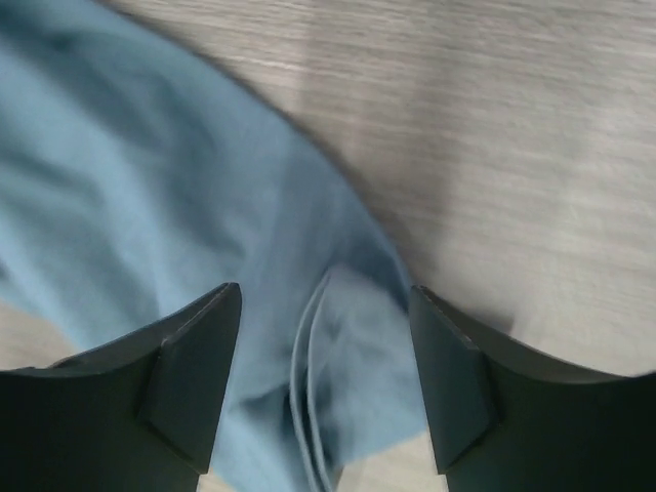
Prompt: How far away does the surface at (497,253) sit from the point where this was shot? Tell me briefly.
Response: 17.9 cm.

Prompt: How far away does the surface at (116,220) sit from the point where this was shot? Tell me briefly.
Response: 18.7 cm.

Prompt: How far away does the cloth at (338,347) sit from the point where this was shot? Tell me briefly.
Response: 18.7 cm.

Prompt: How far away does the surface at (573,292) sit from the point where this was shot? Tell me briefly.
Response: 17.7 cm.

